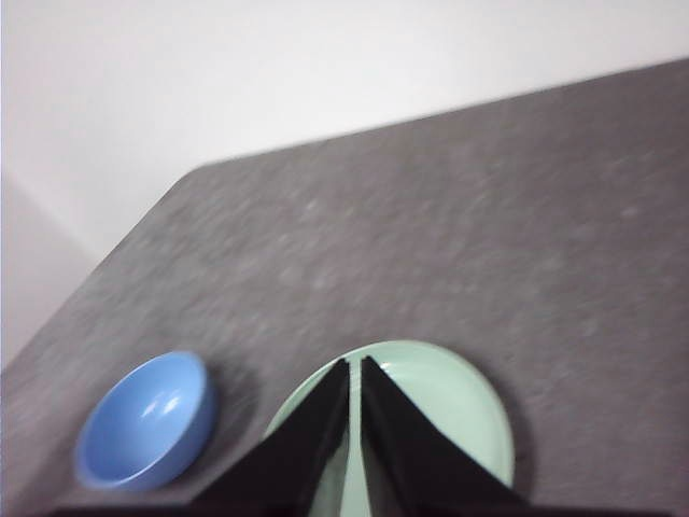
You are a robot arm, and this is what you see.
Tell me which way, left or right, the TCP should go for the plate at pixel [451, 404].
Right, no doubt.

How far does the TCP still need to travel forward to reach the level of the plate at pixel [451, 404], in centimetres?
Roughly 20.4 cm ahead of the tips.

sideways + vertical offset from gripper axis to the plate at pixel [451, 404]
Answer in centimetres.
The gripper should go 7.5 cm right and 17.0 cm down.

